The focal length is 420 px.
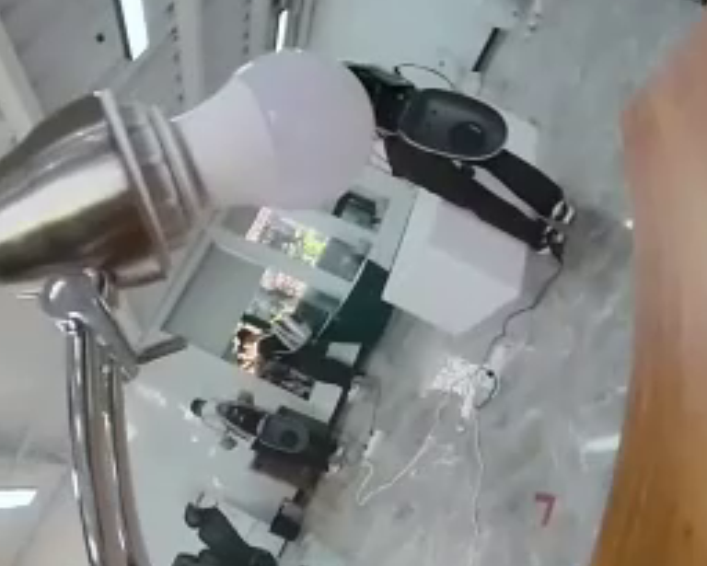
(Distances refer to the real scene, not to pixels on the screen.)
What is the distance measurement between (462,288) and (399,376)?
1.573m

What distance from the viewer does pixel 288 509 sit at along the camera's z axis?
4328 mm

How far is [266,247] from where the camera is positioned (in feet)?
19.436

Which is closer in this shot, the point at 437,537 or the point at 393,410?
the point at 437,537

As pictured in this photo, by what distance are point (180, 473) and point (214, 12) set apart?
521.8 cm

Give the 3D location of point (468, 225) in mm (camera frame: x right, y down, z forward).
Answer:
(660, -334, 2610)

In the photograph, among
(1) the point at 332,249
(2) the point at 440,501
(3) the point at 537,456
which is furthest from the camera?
(1) the point at 332,249

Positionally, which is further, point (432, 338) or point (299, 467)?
point (299, 467)

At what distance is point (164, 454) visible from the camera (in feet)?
14.524

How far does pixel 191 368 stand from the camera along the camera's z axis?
4.988 m

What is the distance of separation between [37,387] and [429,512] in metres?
3.485

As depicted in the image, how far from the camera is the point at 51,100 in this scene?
84.69 inches

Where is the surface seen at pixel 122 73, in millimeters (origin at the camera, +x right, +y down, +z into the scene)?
(-1613, -1731, 2844)

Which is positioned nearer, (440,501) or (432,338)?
(440,501)

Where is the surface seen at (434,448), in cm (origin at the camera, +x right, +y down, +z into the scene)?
(54.7, 98.7, 260.4)

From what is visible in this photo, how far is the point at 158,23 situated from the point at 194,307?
3.476 meters

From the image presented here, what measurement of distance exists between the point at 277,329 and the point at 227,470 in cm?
185.6

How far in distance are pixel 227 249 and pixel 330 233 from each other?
1.474 meters

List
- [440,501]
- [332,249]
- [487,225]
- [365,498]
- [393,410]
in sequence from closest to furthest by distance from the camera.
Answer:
[440,501] → [487,225] → [365,498] → [393,410] → [332,249]

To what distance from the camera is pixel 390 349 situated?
190.24 inches

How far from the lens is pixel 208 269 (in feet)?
18.417

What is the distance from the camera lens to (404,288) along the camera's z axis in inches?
118.04

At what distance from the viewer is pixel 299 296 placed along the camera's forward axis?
5.805 m
